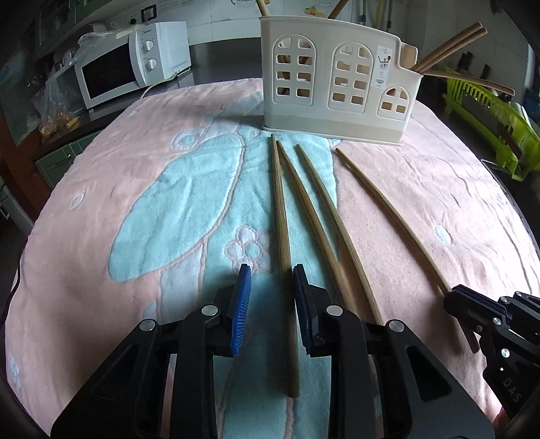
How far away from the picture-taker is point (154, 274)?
125mm

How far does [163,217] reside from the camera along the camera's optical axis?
15.5cm

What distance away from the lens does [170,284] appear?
0.398ft

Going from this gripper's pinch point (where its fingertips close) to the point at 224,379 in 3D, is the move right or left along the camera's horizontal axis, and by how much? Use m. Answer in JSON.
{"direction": "left", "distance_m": 0.026}

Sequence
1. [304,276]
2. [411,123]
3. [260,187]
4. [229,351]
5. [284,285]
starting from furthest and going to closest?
[411,123] > [260,187] > [284,285] > [304,276] > [229,351]

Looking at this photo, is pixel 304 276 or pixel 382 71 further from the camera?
pixel 382 71

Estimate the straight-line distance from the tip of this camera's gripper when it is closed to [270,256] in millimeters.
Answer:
12

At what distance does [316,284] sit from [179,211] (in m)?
0.119

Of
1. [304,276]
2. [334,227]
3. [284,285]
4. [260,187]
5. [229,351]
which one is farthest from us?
[260,187]

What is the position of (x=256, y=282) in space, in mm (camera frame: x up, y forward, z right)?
(-40, 126, -10)

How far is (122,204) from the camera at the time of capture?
0.164m

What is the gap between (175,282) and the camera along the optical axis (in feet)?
0.402

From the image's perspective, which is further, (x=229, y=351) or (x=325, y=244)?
(x=325, y=244)

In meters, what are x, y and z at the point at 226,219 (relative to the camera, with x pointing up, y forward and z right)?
(-0.001, 0.155, -0.034)

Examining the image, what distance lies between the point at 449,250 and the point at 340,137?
0.574 ft

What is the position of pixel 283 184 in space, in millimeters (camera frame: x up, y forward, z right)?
(29, 177, 10)

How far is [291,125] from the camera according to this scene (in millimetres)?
230

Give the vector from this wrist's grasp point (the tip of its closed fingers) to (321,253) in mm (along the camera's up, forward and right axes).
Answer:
(11, 6, 33)

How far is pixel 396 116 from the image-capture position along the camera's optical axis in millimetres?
201

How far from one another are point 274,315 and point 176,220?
10.3 cm

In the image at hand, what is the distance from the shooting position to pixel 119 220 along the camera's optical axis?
0.500 feet

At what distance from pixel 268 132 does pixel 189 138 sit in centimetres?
10.0

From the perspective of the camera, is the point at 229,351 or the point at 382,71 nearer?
the point at 229,351

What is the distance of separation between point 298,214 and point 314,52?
16.4 centimetres

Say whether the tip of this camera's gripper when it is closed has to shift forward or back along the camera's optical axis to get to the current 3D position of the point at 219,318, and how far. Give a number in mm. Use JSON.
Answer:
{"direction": "back", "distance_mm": 57}

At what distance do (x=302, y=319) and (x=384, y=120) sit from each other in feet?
0.786

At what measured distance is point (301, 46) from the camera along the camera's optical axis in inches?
6.04
